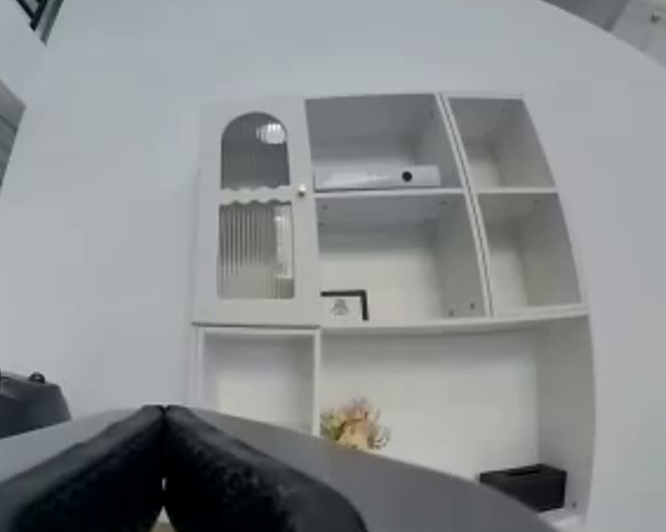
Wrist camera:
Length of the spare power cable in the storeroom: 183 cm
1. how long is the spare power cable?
The spare power cable is 183 cm long.
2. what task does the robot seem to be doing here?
The exact task isn't clear, but the gripper is facing a white shelving unit and isn't visibly handling anything.
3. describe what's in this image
A black-fingered gripper in front of a white wall unit with open shelves and a ribbed-glass door, holding a framed picture, a long pale item, a flower arrangement and a black box.
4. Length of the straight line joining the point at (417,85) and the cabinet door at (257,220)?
~90.3cm
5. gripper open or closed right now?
It looks closed, with the fingertips touching.
